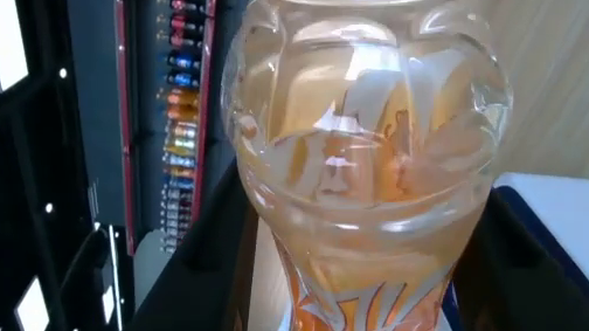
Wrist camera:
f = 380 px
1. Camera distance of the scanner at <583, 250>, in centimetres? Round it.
14 centimetres
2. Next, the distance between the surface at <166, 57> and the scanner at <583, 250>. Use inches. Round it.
70 inches
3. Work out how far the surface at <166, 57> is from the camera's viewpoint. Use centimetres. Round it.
170 centimetres
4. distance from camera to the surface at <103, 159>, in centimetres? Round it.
201 centimetres
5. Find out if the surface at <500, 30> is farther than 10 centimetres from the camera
yep
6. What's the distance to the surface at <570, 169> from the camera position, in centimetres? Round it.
21 centimetres
